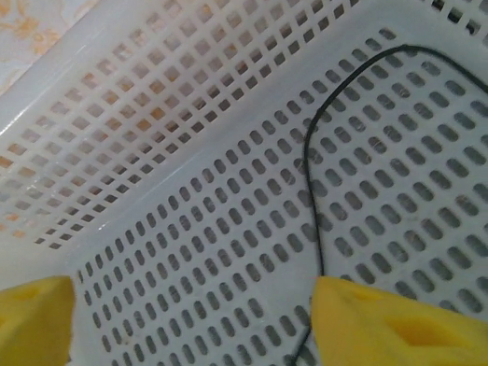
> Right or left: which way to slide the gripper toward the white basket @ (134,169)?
left
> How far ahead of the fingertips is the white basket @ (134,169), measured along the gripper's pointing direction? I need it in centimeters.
13.6 cm
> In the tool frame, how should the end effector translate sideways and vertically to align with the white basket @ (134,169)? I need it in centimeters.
left 3.7 cm; down 3.6 cm
